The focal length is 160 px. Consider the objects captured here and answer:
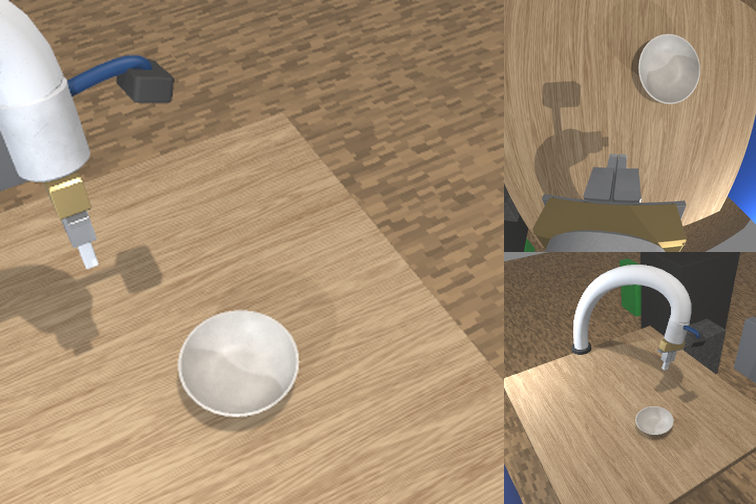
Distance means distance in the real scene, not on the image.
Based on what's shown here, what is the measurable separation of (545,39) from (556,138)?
7.36 inches

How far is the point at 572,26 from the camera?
0.732ft

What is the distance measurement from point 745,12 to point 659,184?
55.9cm

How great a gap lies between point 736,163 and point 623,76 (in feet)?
1.639

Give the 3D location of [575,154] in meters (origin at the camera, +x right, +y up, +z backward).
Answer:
(-0.111, -0.058, -0.304)

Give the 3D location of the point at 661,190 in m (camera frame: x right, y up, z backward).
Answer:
(0.088, -0.178, -0.406)

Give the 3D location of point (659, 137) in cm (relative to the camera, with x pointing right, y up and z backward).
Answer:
(6.4, -2.5, -34.2)

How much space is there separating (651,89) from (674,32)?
0.131m

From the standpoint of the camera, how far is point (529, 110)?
25.1 cm

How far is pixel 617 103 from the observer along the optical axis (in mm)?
293

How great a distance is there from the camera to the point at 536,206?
322 mm

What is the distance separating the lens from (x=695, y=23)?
0.275m

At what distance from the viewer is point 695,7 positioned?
0.261 meters

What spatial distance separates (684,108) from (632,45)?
0.571 ft

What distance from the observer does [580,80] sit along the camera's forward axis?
260 millimetres

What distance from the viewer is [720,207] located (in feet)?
1.861

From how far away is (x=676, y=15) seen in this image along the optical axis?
0.260m
